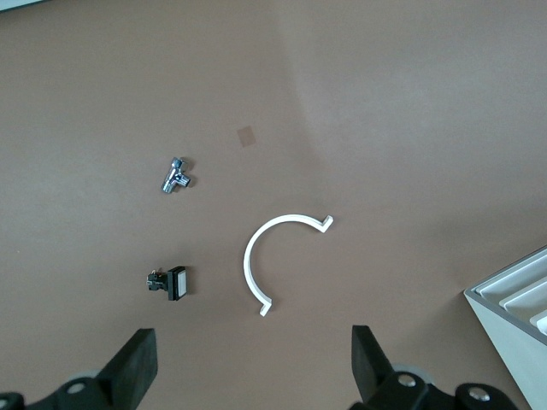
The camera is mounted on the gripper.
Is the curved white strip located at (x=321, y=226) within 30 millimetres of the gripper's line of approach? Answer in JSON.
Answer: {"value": false}
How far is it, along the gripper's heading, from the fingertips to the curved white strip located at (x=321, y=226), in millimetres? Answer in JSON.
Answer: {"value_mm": 370}
